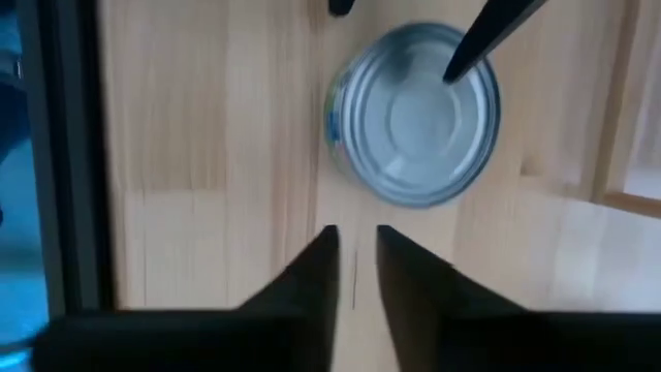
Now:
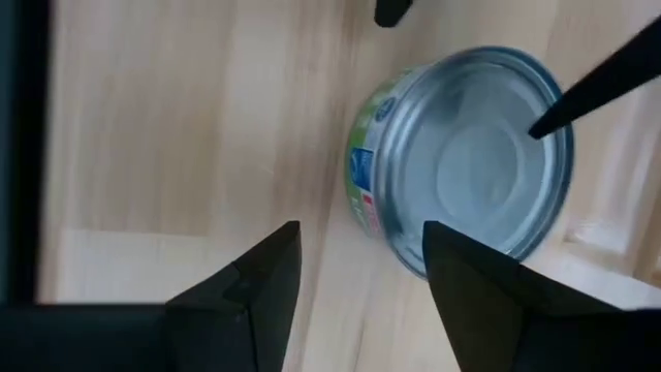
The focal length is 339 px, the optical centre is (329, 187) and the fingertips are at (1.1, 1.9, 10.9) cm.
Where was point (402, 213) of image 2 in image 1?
[367, 155]
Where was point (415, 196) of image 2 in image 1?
[375, 141]
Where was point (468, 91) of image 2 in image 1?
[407, 58]
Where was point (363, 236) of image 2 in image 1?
[346, 183]
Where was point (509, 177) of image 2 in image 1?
[449, 121]
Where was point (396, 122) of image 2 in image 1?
[352, 88]
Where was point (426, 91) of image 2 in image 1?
[371, 62]
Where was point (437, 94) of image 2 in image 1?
[382, 63]
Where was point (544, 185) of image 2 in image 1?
[480, 125]
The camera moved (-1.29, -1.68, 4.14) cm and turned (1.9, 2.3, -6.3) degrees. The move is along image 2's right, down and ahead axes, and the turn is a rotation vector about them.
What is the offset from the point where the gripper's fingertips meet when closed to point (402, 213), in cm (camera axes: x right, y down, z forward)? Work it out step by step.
Match in image 1: (367, 155)
Lens distortion: small
With the camera's turn undone = (367, 155) rotated by (-1.9, -2.3, 6.3) degrees = (356, 170)
Shift in x = 356 − 402 = -46 px
Pixels from centre = 356 − 329 = 27 px
Depth = (focal length × move right − pixels from centre × move ahead) ÷ shift = (339 × (-1.29) − 27 × 4.14) ÷ (-46) = (-437.31 − 111.78) ÷ (-46) = -549.09 ÷ (-46) = 11.9 cm
Right of the camera = (x − centre x) × depth ÷ focal length = (402 − 329) × 11.9 ÷ 339 = 2.6 cm
Down from the camera = (y − centre y) × depth ÷ focal length = (213 − 187) × 11.9 ÷ 339 = 0.9 cm
From the fingertips = (right, down, depth) − fingertips = (2.6, 0.9, 11.9) − (1.1, 1.9, 10.9) = (1.5, -1.0, 1.0) cm
Between the fingers? maybe
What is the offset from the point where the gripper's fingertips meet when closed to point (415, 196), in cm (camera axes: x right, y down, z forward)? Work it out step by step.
Match in image 1: (375, 141)
Lens distortion: small
With the camera's turn undone = (375, 141) rotated by (-1.9, -2.3, 6.3) degrees = (365, 157)
Shift in x = 365 − 415 = -50 px
Pixels from centre = 365 − 329 = 36 px
Depth = (focal length × move right − pixels from centre × move ahead) ÷ shift = (339 × (-1.29) − 36 × 4.14) ÷ (-50) = (-437.31 − 149.04) ÷ (-50) = -586.35 ÷ (-50) = 11.7 cm
Right of the camera = (x − centre x) × depth ÷ focal length = (415 − 329) × 11.7 ÷ 339 = 3.0 cm
Down from the camera = (y − centre y) × depth ÷ focal length = (196 − 187) × 11.7 ÷ 339 = 0.3 cm
From the fingertips = (right, down, depth) − fingertips = (3.0, 0.3, 11.7) − (1.1, 1.9, 10.9) = (1.9, -1.6, 0.8) cm
Between the fingers? maybe
